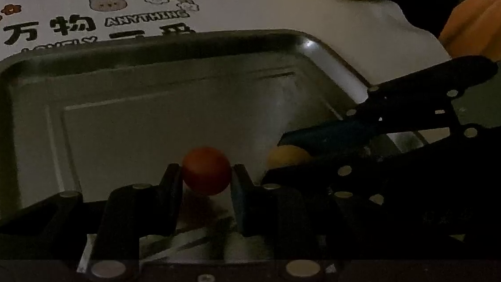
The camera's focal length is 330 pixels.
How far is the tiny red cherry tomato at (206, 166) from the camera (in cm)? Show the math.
Actual size ≈ 2.4 cm
Edge pixels: (206, 146), (206, 195)
Size in the image = 195 − 146 = 49 px
Distance = focal length × actual size ÷ size in the image = 330 × 2.4 ÷ 49 = 16.2 cm
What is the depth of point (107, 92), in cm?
22.7
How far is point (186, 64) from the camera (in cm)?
26.8
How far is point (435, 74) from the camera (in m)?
0.164
